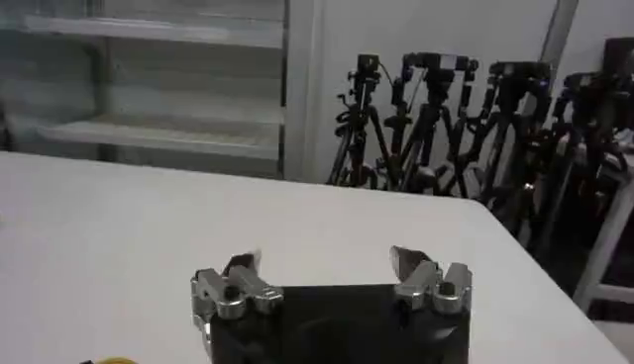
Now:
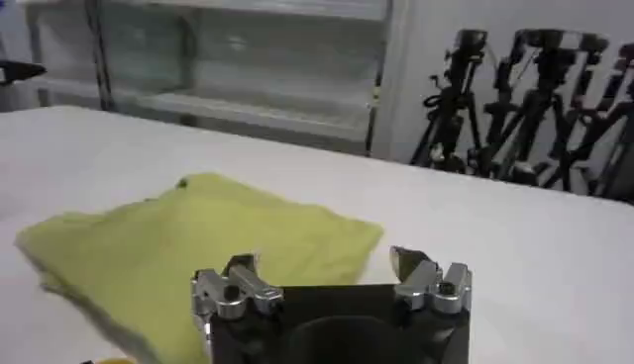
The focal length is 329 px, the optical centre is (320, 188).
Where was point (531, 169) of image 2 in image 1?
[432, 173]
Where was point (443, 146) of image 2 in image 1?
[351, 160]
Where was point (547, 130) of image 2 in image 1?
[440, 138]
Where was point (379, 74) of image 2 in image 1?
[283, 95]
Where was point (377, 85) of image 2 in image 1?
[283, 105]
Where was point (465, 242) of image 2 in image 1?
[328, 249]
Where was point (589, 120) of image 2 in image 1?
[474, 127]
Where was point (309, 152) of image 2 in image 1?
[210, 178]
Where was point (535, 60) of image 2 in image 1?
[424, 79]
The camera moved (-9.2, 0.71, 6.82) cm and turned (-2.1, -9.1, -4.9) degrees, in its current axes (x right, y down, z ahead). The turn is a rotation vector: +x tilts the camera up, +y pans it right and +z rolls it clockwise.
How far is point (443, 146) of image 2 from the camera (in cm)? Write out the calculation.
Same point in image 1: (351, 160)
Lens distortion: small
Corrected for the turn = (351, 160) rotated by (2.1, 9.1, 4.9) degrees = (408, 152)
Disparity in x = 408 - 443 = -35 px
Pixels from centre = 408 - 320 = 88 px
Depth = (focal length × move right - pixels from centre × move ahead) / disparity = (329 × (-9.2) - 88 × 6.82) / (-35) = (-3026.8 - 600.16) / (-35) = -3626.96 / (-35) = 103.6 cm
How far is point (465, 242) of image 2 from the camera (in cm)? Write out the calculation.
Same point in image 1: (328, 249)
Lens distortion: small
Corrected for the turn = (328, 249) rotated by (2.1, 9.1, 4.9) degrees = (376, 240)
Disparity in x = 376 - 465 = -89 px
Pixels from centre = 376 - 320 = 56 px
Depth = (focal length × move right - pixels from centre × move ahead) / disparity = (329 × (-9.2) - 56 × 6.82) / (-89) = (-3026.8 - 381.92) / (-89) = -3408.72 / (-89) = 38.3 cm
